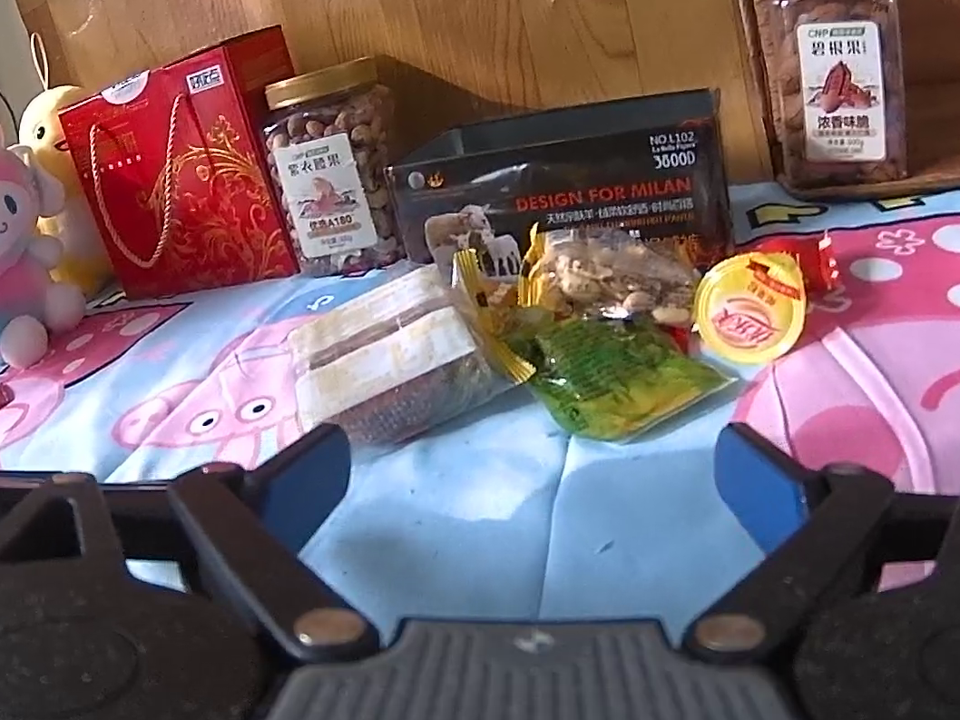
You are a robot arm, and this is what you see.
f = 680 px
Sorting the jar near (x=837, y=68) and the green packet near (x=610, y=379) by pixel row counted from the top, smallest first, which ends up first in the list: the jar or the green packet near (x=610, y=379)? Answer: the jar
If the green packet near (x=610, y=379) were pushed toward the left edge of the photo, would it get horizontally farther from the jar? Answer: yes
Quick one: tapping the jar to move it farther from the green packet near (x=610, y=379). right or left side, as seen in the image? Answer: left
